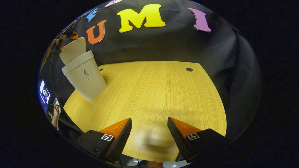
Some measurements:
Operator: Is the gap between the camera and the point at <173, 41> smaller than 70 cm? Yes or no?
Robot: yes
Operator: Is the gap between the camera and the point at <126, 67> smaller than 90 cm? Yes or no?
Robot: yes
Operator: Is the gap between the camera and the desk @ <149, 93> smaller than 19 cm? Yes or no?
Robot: no
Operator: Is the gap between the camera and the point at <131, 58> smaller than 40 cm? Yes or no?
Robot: no
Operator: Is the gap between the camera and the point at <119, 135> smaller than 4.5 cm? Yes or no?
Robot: no
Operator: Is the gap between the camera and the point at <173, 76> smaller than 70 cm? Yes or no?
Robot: yes
